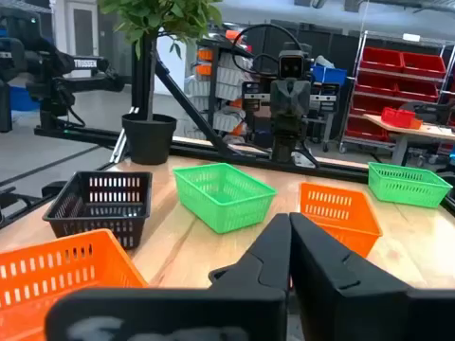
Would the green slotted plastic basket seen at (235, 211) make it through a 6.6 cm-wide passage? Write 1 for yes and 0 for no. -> 0
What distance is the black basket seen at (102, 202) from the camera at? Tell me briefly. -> That's 47.9 cm.
